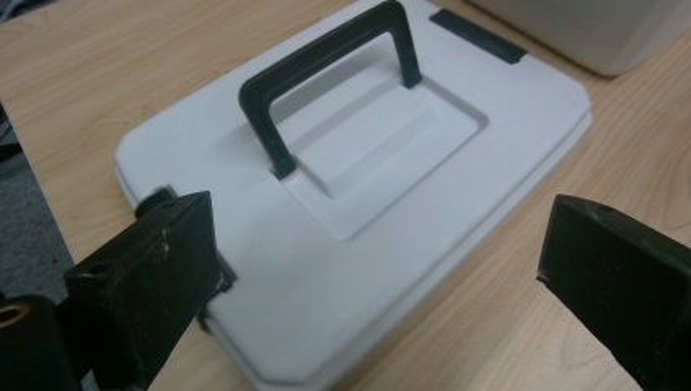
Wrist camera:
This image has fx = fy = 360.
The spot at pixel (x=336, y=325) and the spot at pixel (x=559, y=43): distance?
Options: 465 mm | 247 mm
247 mm
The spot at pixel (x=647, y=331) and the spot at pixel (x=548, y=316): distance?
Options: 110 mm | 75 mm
110 mm
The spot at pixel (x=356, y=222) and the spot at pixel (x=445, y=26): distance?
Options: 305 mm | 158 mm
158 mm
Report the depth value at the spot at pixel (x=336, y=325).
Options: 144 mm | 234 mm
144 mm
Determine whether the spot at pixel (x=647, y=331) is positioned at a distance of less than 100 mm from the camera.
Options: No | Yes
Yes
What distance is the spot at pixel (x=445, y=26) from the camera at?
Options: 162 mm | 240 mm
240 mm
